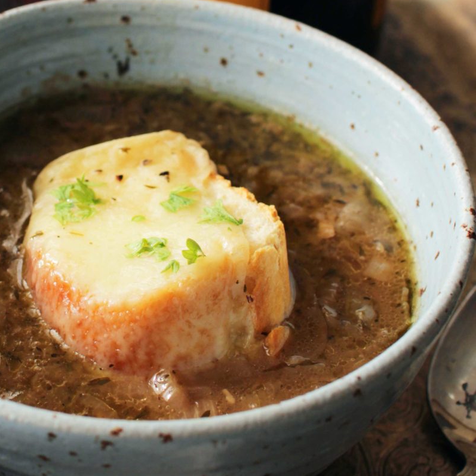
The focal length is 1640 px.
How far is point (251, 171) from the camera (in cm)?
43.2
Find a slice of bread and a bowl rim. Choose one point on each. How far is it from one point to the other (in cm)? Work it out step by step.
Slice of bread: pixel (154, 256), depth: about 38.1 cm
Bowl rim: pixel (100, 424), depth: about 32.9 cm
Difference in the image plane: about 3.3 cm
Depth difference = 38.1 - 32.9 = 5.2 cm
Total distance = sqrt(difference in the image plane^2 + depth difference^2) = sqrt(3.3^2 + 5.2^2) = 6.2 cm
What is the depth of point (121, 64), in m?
0.454
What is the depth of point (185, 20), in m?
0.445
